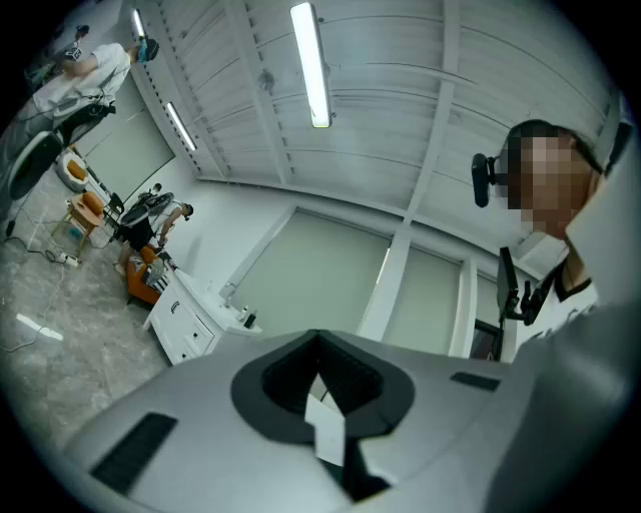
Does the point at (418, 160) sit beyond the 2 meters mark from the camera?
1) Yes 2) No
2
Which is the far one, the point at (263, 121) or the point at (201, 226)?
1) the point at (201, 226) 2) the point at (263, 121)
1
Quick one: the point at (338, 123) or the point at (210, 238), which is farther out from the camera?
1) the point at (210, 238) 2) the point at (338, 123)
1
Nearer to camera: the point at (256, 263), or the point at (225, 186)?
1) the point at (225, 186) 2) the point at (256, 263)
2
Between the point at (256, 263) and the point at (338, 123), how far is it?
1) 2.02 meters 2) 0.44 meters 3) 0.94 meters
1
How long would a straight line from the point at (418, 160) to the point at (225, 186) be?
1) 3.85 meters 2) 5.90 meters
1
